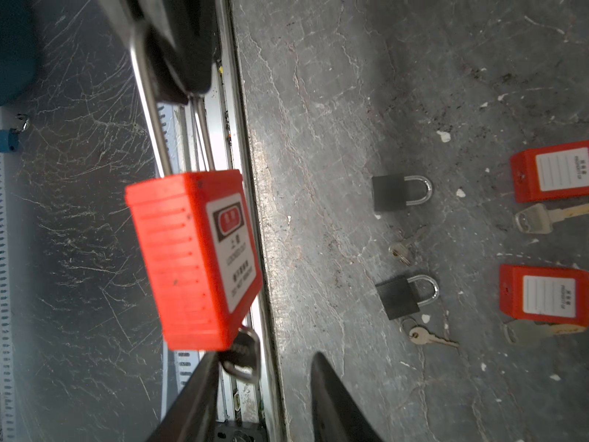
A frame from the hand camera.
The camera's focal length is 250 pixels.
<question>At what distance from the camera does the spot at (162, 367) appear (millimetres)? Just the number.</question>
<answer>306</answer>
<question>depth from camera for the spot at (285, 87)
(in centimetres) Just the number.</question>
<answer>28.5</answer>
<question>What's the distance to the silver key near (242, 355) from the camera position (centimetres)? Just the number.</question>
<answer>7.9</answer>
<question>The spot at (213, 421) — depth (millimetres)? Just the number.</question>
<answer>60</answer>
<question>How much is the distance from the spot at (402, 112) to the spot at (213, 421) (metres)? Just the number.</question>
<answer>0.277</answer>
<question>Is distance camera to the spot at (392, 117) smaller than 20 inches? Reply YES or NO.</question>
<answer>YES</answer>
